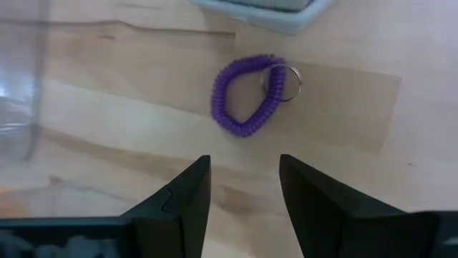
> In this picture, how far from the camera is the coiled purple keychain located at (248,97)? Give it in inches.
5.9
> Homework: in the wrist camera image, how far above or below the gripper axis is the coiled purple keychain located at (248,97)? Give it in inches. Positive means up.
+0.9
